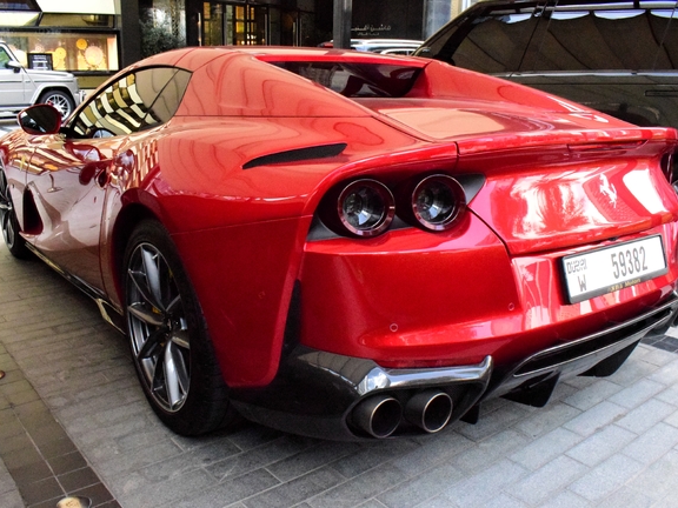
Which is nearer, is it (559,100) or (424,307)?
(424,307)

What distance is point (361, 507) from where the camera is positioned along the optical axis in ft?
7.72

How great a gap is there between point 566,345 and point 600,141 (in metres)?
0.68

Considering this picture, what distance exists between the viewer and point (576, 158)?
2412 millimetres

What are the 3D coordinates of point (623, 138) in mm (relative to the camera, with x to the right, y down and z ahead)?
(962, -392, 2499)

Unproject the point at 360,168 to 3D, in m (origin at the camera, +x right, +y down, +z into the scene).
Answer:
(0.06, -0.24, 2.08)

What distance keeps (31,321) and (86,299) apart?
0.46 metres

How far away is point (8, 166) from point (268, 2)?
20.9 meters

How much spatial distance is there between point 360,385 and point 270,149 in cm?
79

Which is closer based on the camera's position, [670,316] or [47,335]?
[670,316]

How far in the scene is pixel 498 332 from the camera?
7.17ft

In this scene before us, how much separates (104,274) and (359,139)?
1.59 m

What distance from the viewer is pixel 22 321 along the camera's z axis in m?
4.16

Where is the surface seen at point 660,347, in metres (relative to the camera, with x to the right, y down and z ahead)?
(1.66, 0.48, 3.82)

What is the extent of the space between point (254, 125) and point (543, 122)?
99 cm

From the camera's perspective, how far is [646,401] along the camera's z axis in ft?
10.3

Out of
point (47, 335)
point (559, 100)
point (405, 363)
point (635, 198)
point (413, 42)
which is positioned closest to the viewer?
point (405, 363)

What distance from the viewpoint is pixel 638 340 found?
2717 millimetres

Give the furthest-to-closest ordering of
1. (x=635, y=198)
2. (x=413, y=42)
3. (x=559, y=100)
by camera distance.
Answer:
(x=413, y=42)
(x=559, y=100)
(x=635, y=198)

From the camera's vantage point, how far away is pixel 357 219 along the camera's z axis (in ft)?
7.04

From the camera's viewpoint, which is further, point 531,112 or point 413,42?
point 413,42

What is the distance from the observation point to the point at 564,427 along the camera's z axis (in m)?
2.91

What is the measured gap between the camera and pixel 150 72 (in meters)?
3.41
